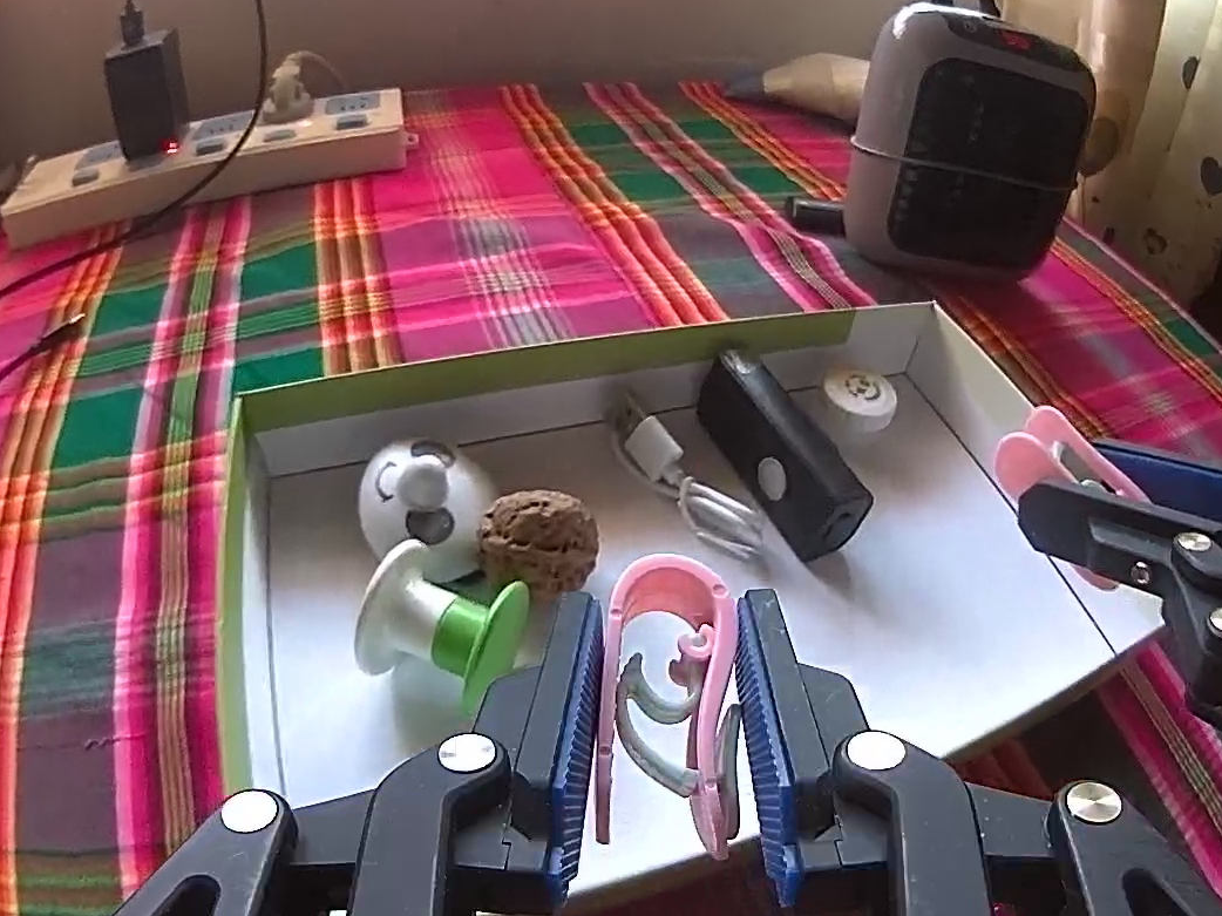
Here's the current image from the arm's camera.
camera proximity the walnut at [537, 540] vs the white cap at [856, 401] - the walnut
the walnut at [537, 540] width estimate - 1 inch
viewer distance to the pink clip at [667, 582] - 5 inches
